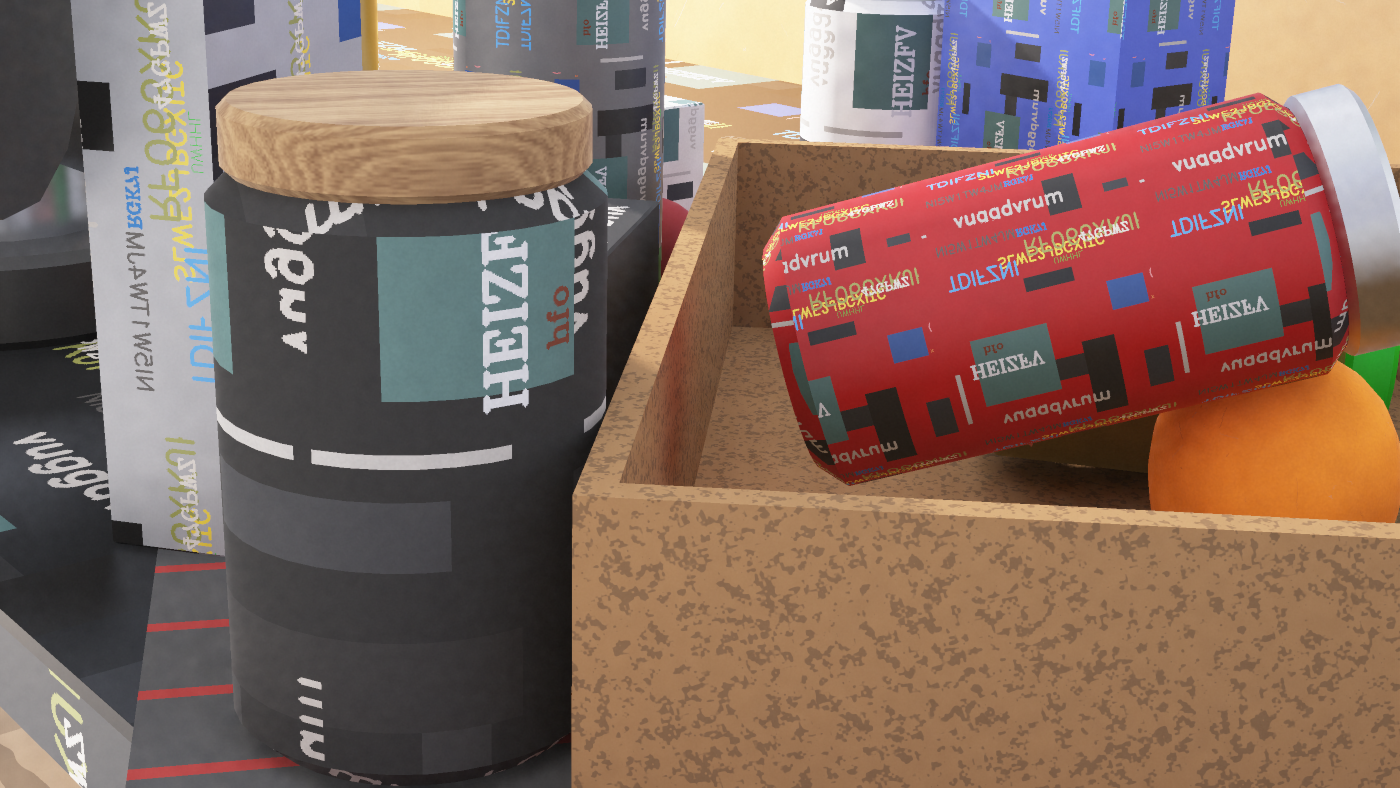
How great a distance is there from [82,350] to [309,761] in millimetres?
342

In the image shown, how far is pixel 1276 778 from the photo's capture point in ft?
1.169

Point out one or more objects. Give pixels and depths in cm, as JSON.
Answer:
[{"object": "jar", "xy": [1087, 283], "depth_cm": 42.2}]

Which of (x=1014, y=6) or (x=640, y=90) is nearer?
(x=640, y=90)

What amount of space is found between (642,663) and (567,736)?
0.064 meters

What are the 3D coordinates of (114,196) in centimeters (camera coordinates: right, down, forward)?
(-15.1, -5.1, 48.1)

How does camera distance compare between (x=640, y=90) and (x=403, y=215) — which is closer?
(x=403, y=215)

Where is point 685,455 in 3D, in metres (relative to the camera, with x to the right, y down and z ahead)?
(-0.004, 0.017, 0.519)

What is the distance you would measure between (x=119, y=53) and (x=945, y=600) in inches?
10.13

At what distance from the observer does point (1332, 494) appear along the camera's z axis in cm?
45.1

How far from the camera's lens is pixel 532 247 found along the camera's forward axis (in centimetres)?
36.3

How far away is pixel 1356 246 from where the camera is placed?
1.362ft

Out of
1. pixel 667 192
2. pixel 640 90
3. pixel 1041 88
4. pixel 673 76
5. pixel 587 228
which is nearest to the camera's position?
pixel 587 228

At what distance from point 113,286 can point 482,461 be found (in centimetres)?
16.8

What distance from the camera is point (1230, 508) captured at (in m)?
0.457

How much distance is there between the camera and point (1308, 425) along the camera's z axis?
1.485ft

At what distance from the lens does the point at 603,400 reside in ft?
1.313

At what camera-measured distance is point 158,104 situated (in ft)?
1.543
